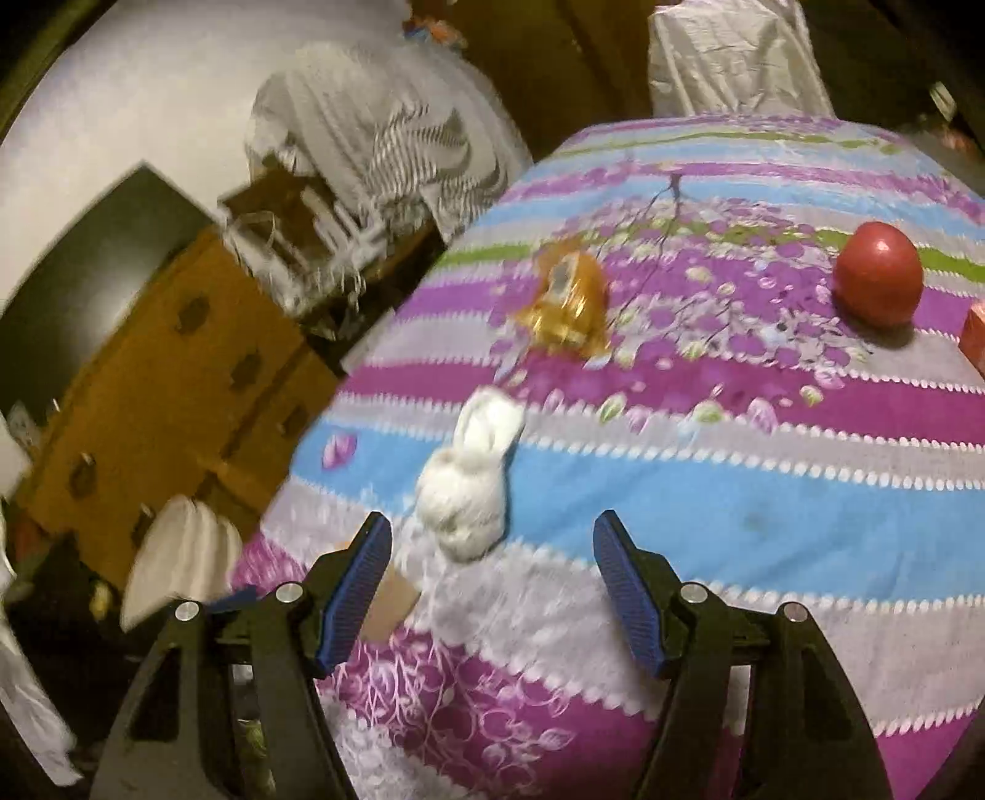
<question>Estimate how far from the lens the crinkled orange-gold wrapper is.</question>
<answer>Maybe 23.3cm.</answer>
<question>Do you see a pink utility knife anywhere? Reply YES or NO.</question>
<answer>NO</answer>
